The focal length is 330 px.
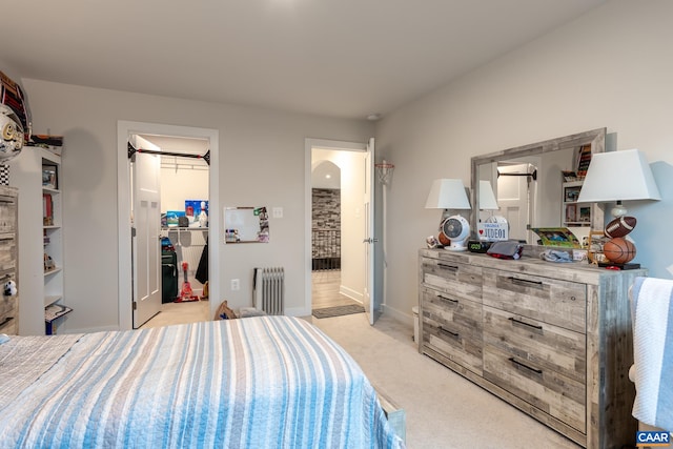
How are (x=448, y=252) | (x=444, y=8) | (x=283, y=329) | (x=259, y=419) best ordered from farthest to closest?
1. (x=448, y=252)
2. (x=444, y=8)
3. (x=283, y=329)
4. (x=259, y=419)

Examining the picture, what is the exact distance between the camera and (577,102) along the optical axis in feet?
6.95

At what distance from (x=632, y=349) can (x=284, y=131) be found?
3558 millimetres

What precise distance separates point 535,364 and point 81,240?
3920mm

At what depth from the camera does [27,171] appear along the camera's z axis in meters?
2.57

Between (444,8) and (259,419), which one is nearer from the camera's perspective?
(259,419)

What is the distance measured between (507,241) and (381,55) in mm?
1693

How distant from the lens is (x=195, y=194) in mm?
5594

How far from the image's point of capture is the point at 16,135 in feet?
6.02

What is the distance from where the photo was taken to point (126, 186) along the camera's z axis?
11.1ft

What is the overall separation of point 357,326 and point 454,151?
210 cm

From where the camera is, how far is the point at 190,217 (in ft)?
18.0

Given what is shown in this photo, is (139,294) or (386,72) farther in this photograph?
(139,294)

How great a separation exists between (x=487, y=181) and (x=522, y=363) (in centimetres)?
141

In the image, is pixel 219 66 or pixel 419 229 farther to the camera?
pixel 419 229

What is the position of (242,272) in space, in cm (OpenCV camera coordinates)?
(-107, 55, 381)

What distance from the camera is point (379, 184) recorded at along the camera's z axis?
14.0 feet

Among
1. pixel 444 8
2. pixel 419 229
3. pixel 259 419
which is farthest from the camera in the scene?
pixel 419 229

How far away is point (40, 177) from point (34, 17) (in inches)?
46.0

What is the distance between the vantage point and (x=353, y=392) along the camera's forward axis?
3.73ft

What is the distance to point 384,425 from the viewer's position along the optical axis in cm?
116

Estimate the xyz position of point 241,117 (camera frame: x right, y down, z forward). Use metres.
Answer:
(-1.08, -1.21, 3.78)

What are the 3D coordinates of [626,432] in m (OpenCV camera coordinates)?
(1.50, 1.08, 1.73)
